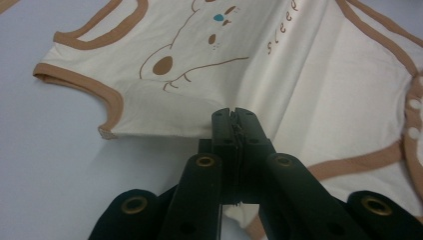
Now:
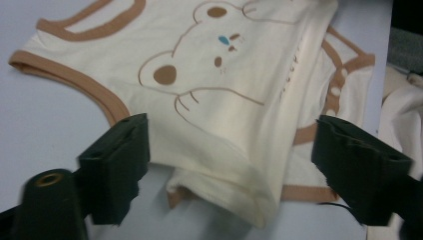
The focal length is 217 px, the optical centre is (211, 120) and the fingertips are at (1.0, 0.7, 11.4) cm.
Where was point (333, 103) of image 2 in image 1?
[414, 118]
